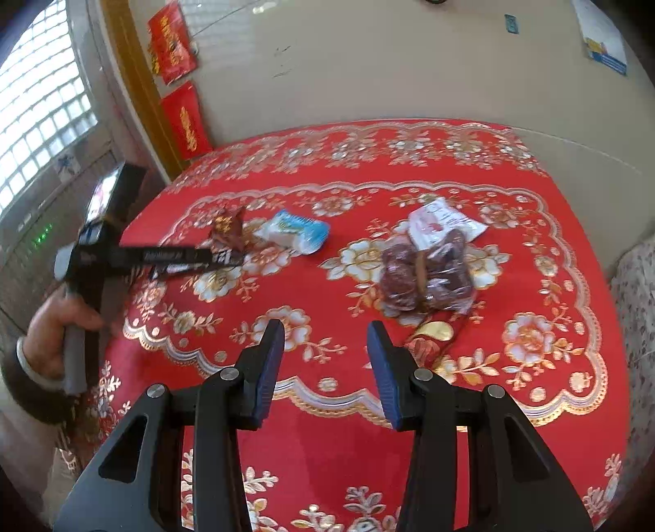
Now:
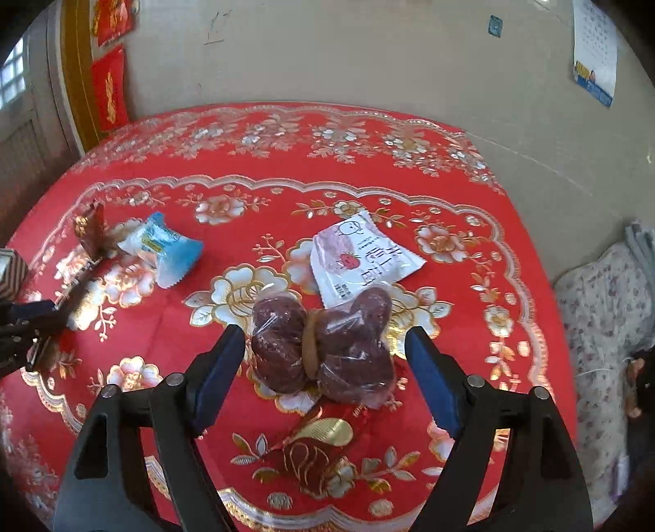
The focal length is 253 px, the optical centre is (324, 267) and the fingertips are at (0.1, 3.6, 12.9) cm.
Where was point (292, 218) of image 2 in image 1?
[389, 208]
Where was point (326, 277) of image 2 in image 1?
[423, 238]
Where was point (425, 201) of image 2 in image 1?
[483, 188]
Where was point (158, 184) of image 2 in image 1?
[271, 193]
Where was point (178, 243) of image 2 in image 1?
[314, 225]
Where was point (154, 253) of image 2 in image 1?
[294, 233]
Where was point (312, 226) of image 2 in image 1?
[405, 211]
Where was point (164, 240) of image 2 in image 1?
[301, 224]
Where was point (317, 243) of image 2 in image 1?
[413, 217]
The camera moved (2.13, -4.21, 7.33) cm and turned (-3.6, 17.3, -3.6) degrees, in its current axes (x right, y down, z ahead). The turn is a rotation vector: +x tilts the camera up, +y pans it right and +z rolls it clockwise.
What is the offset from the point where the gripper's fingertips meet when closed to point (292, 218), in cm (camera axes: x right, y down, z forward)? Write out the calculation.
Same point in image 1: (389, 208)
Lens distortion: too large to triangulate
Depth: about 20.6 cm
Right of the camera = (x - centre x) * depth / focal length = (292 - 324) * 20.6 / 253 = -2.6 cm
Down from the camera = (y - centre y) * depth / focal length = (218 - 267) * 20.6 / 253 = -4.0 cm
Offset = (right, down, depth) - fingertips = (-2.6, -4.0, 20.6) - (0.1, 3.6, 12.9) = (-2.7, -7.6, 7.7) cm
Would closing now pinch that exact spot? no
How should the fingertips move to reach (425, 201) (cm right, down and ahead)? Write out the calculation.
Same point in image 1: (483, 188)
Lens distortion: too large to triangulate
Depth: about 23.2 cm
Right of the camera: about 10.0 cm
Down from the camera: about -6.6 cm
Offset = (right, down, depth) - fingertips = (10.0, -6.6, 23.2) - (0.1, 3.6, 12.9) = (9.9, -10.2, 10.3) cm
Would closing now pinch that exact spot? no
